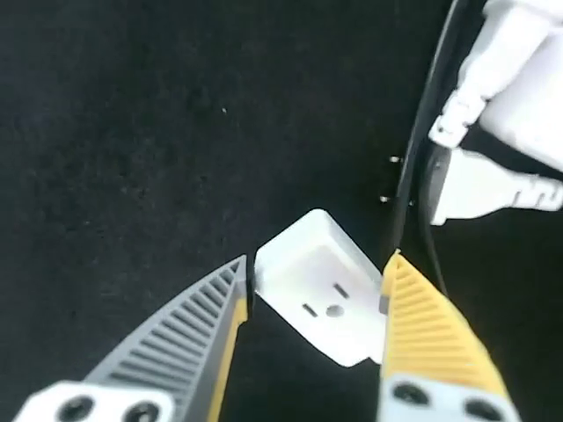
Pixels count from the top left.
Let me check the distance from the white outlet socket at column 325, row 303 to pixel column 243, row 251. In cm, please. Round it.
4
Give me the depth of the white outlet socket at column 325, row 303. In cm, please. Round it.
12
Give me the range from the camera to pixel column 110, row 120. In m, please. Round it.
0.13
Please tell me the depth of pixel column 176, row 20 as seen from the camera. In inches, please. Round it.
4
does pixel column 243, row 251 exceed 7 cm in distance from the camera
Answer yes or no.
Yes
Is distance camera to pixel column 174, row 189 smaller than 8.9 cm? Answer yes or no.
No
